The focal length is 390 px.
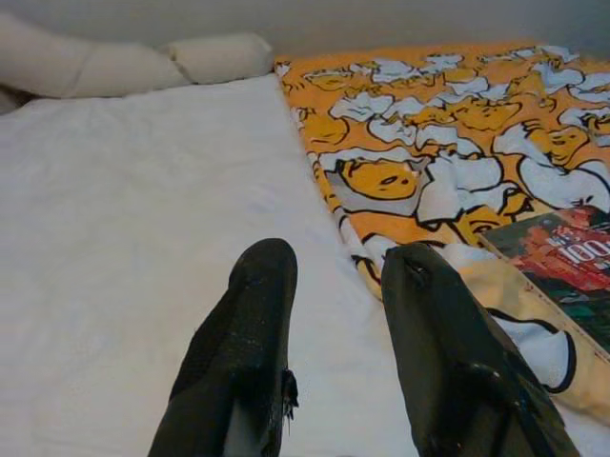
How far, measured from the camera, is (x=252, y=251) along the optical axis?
3.67 inches

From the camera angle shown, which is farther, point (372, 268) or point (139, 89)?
point (139, 89)

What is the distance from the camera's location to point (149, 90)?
1.053m

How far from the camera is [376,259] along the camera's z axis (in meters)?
0.436

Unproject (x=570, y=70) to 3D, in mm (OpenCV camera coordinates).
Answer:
(634, -388, 945)

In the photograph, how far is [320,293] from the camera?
0.415 metres

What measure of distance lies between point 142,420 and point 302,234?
26.5cm

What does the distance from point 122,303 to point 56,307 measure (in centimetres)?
7.1

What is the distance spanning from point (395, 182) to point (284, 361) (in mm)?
519

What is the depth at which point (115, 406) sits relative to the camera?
1.083 feet

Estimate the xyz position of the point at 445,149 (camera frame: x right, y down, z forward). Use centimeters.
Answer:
(22.1, -13.0, 62.7)

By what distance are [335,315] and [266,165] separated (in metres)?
0.351

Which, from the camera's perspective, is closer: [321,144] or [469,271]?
[469,271]

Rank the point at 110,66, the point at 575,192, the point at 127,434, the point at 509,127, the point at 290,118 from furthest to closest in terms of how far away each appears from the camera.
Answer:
the point at 110,66 > the point at 290,118 > the point at 509,127 > the point at 575,192 > the point at 127,434

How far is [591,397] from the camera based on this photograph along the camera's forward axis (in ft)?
0.938

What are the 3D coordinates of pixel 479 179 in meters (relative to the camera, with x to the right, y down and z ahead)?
(0.243, -0.074, 0.553)

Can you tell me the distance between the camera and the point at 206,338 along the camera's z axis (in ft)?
0.224

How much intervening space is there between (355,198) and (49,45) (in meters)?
0.955

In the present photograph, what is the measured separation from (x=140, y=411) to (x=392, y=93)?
0.799 m

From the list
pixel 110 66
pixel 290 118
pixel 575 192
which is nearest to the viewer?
pixel 575 192

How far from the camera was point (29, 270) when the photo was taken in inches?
18.72

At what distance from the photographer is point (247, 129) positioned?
80.1cm

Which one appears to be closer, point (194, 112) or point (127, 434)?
point (127, 434)
